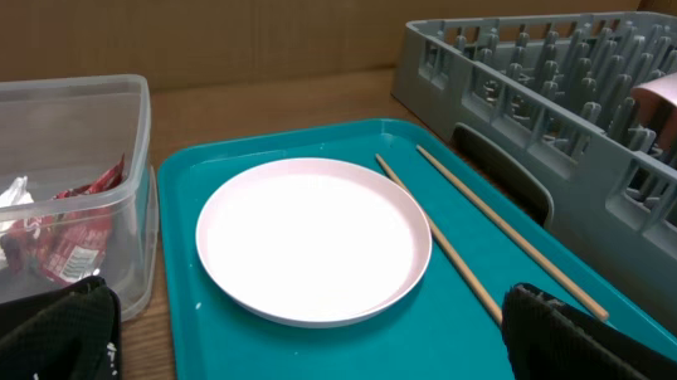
Question: Estimate depth: the plate. Give it in cm. Leave out the unit.
Answer: 34.3

Question: How much is the width of the plate? Give it in cm. Leave out the unit.
Answer: 18.3

